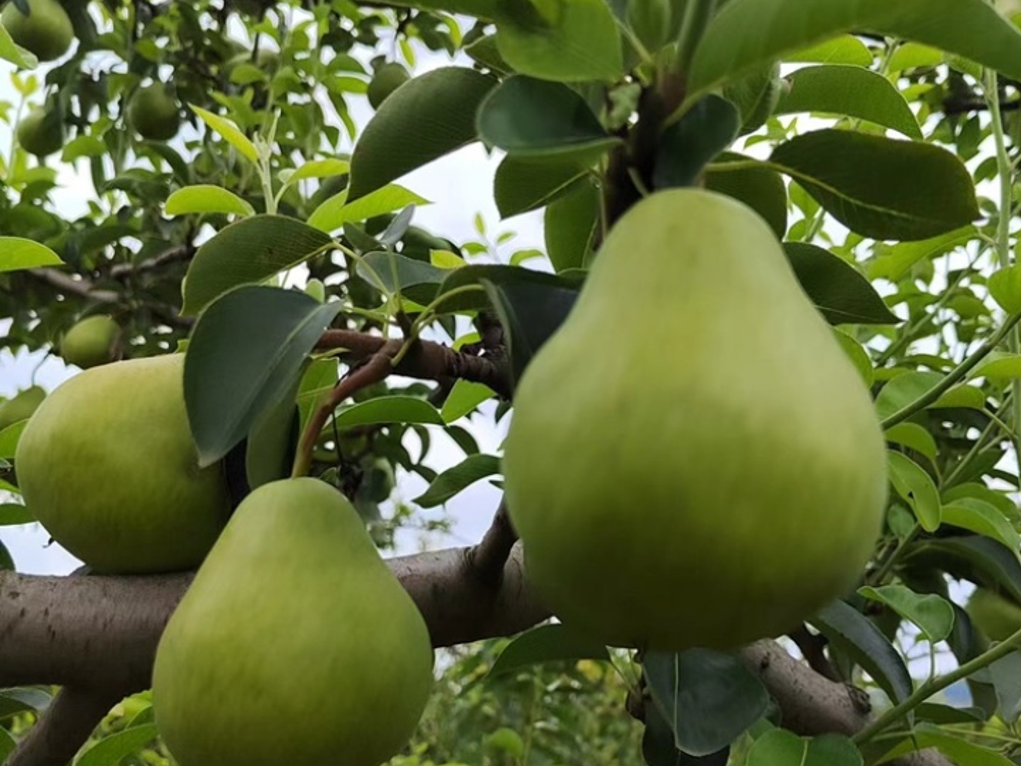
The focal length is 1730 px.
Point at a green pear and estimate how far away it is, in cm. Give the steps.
Location: (695, 440)
Opposite edges: (691, 189), (695, 644)
Apparent size = sqrt((695 - 691)^2 + (644 - 189)^2) = 455 px
Real size: about 10.2 cm
Distance from the camera = focal length * real size / apparent size = 1730 * 10.2 / 455 = 38.8 cm
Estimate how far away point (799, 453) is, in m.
0.381
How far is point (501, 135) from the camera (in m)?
0.422
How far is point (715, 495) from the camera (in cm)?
37.5
